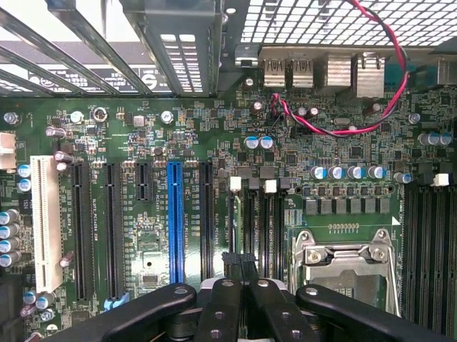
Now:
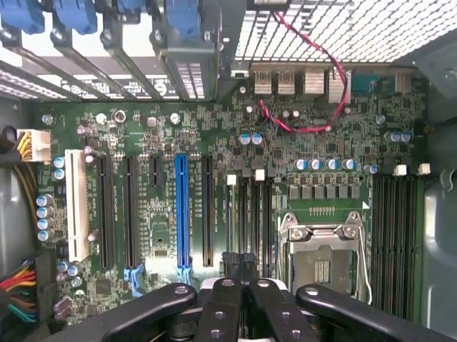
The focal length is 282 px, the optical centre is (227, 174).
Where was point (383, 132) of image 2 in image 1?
[417, 133]
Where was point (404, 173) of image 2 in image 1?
[446, 183]
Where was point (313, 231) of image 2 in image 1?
[334, 253]
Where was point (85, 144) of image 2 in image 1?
[57, 148]
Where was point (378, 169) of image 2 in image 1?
[412, 178]
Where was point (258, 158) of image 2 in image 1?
[267, 165]
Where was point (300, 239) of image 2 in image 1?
[318, 262]
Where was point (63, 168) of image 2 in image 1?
[29, 178]
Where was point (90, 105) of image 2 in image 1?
[63, 100]
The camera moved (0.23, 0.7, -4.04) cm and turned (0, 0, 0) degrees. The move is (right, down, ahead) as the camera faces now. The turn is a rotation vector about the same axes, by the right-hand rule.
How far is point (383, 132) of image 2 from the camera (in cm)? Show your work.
Same point in image 1: (417, 133)
Lens distortion: small
With the camera's turn undone = (417, 133) rotated by (0, 0, 0) degrees = (417, 133)
Shift in x = 417 - 383 = 34 px
Pixels from centre = 417 - 227 = 190 px
Depth = (focal length * move right - pixels from centre * move ahead) / shift = (282 * 0.23 - 190 * (-4.04)) / 34 = (64.86 - (-767.6)) / 34 = 832.46 / 34 = 24.5 cm
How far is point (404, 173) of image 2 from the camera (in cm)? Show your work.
Same point in image 1: (446, 183)
Lens distortion: small
With the camera's turn undone = (446, 183) rotated by (0, 0, 0) degrees = (446, 183)
Shift in x = 446 - 404 = 42 px
Pixels from centre = 446 - 227 = 219 px
Depth = (focal length * move right - pixels from centre * move ahead) / shift = (282 * 0.23 - 219 * (-4.04)) / 42 = (64.86 - (-884.76)) / 42 = 949.62 / 42 = 22.6 cm
